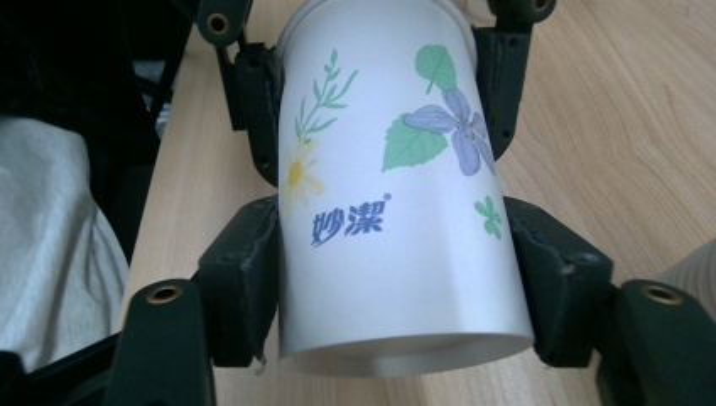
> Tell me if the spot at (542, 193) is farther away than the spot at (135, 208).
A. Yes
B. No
B
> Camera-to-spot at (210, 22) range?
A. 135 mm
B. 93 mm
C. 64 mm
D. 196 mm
B
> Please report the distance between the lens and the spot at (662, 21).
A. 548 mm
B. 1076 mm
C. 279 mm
C
